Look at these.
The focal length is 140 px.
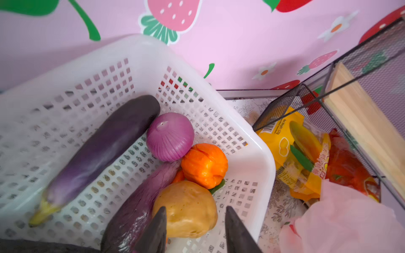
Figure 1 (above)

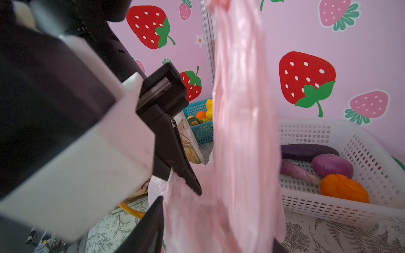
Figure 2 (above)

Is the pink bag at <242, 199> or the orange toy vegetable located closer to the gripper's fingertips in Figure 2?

pink bag

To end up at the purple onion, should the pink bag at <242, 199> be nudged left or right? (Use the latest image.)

right

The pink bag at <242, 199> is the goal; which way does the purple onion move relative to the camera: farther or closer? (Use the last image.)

closer

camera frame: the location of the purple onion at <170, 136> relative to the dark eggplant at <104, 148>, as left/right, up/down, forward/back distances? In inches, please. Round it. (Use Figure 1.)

right 3, up 1, forward 1

